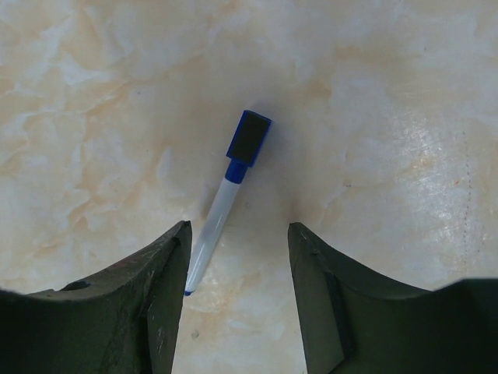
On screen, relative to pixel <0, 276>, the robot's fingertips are higher.
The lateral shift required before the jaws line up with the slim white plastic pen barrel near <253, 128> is 0.6 cm to the right.
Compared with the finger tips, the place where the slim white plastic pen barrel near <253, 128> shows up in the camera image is higher.
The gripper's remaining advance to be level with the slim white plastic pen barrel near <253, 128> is 2.8 cm.
